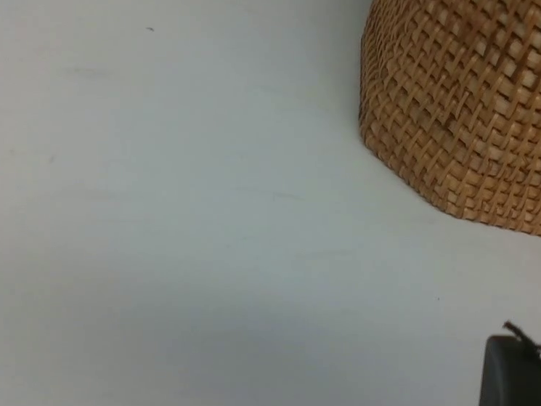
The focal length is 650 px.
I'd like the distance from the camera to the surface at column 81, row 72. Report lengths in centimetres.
31.6
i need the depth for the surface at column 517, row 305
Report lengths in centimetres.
27.6
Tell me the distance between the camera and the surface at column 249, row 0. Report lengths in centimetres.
40.1
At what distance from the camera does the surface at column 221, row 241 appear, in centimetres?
26.3
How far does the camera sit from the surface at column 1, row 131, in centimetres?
27.9
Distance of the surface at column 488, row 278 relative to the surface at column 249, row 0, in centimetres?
22.4
